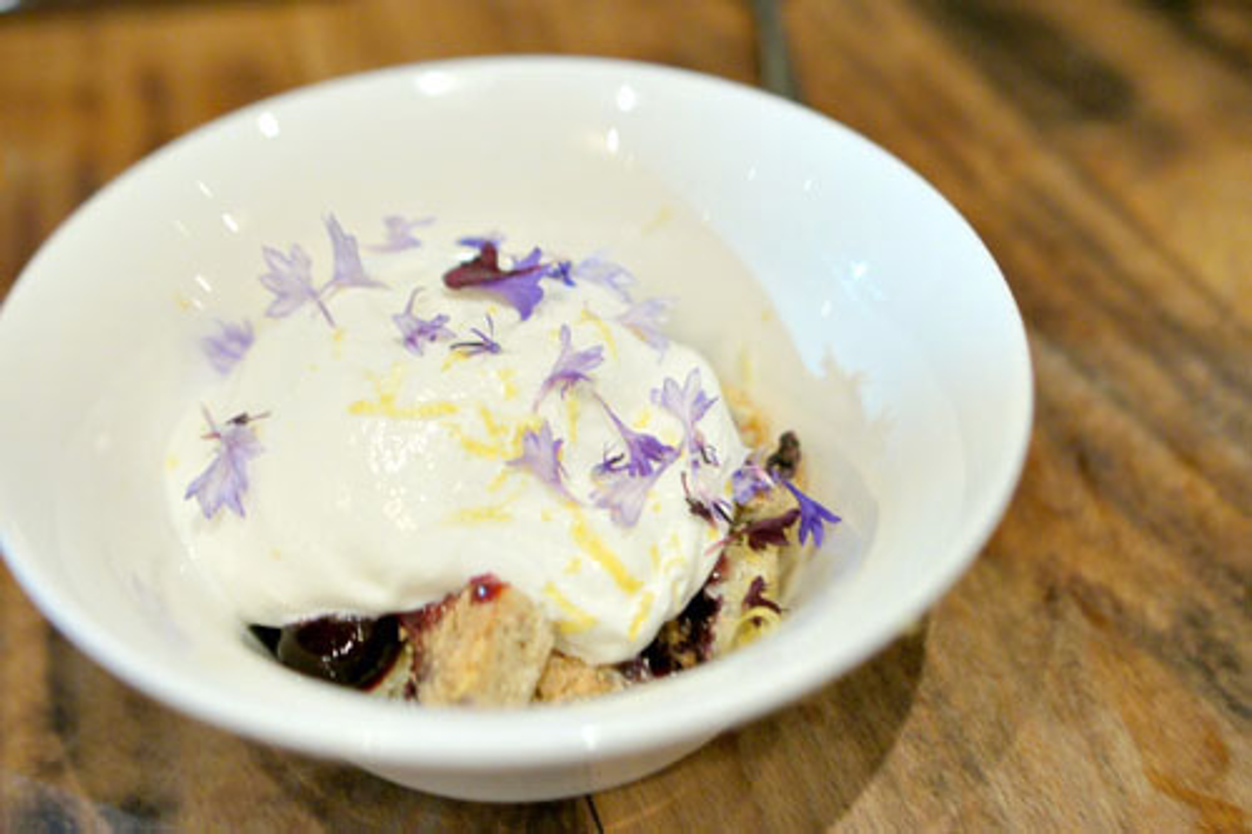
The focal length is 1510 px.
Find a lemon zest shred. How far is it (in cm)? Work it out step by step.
Location: (602, 554)
Opposite edges: (572, 509), (634, 592)
Span in the image = √((634 − 572)² + (592 − 509)²) = 104 px
Real span ≈ 1.4 cm
Depth = focal length × real span ÷ span in the image = 1510 × 1.4 ÷ 104 = 20.3 cm
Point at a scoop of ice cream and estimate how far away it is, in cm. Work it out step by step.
Location: (464, 462)
Opposite edges: (174, 457), (739, 462)
Span in the image = √((739 − 174)² + (462 − 457)²) = 565 px
Real span ≈ 8.0 cm
Depth = focal length × real span ÷ span in the image = 1510 × 8.0 ÷ 565 = 21.4 cm
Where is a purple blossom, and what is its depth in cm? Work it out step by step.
Location: (226, 467)
Opposite edges: (209, 517), (244, 414)
Span in the image = √((244 − 209)² + (517 − 414)²) = 109 px
Real span ≈ 1.6 cm
Depth = focal length × real span ÷ span in the image = 1510 × 1.6 ÷ 109 = 22.2 cm
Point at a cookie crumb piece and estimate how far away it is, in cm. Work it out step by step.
Location: (484, 652)
Opposite edges: (416, 682), (549, 622)
Span in the image = √((549 − 416)² + (682 − 622)²) = 146 px
Real span ≈ 1.9 cm
Depth = focal length × real span ÷ span in the image = 1510 × 1.9 ÷ 146 = 19.7 cm
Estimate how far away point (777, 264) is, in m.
0.251
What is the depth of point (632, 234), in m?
0.264
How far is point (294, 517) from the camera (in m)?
0.212
